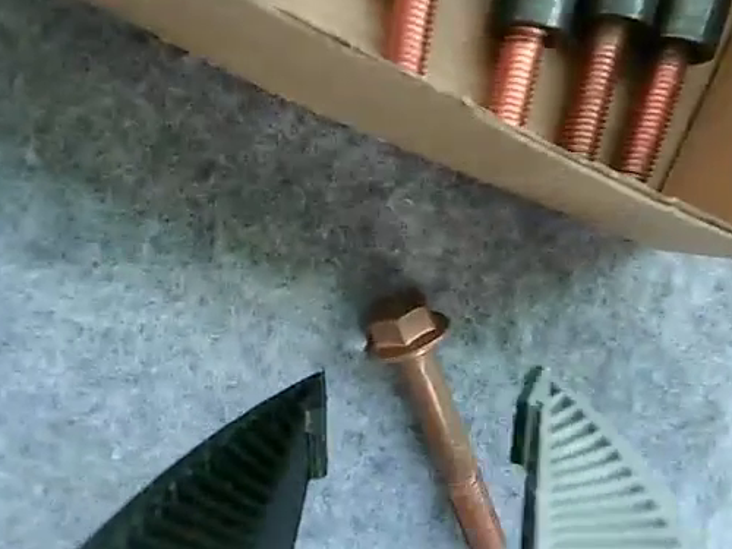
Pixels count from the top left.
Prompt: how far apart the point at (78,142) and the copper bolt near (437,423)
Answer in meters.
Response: They're about 0.095 m apart.

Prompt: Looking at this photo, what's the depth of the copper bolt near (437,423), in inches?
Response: Depth: 5.9 in.

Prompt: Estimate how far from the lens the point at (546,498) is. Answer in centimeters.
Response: Approximately 9.2 cm.

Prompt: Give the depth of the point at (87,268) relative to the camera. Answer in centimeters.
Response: Maybe 13.0 cm.

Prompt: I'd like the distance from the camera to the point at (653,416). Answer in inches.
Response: It's roughly 7.1 in from the lens.

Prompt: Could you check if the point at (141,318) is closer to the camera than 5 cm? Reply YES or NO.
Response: NO

